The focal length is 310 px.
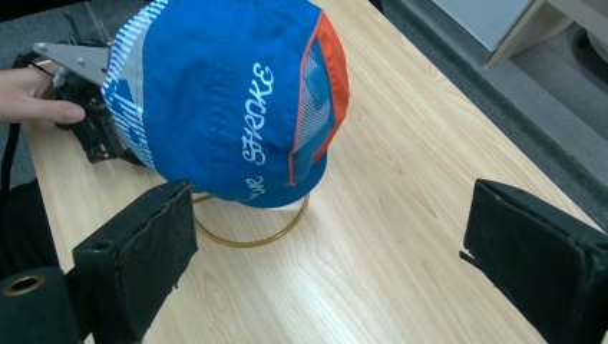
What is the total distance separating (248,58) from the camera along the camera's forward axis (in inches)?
6.65

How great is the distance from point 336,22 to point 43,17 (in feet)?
4.807

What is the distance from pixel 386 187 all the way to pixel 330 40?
25.6cm

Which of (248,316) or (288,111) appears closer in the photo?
(288,111)

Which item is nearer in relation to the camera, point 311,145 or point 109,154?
point 311,145

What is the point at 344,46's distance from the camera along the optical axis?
1.768ft

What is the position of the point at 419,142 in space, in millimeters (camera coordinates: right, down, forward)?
(169, -42, 455)

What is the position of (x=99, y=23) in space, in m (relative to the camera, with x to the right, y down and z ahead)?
(-0.869, -0.632, 1.318)

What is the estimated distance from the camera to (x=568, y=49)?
5.016 ft

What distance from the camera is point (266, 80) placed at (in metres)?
0.170

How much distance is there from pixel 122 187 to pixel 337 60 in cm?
31.7

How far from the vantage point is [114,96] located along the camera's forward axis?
0.192 metres

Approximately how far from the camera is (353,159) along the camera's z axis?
16.95 inches

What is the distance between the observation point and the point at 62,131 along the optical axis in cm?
41.5

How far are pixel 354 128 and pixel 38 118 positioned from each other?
375 mm

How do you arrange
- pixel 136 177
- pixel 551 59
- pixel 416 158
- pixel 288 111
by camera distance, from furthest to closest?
1. pixel 551 59
2. pixel 416 158
3. pixel 136 177
4. pixel 288 111

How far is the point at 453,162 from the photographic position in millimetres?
444

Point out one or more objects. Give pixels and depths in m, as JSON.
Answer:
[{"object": "cap", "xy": [228, 101], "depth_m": 0.172}]
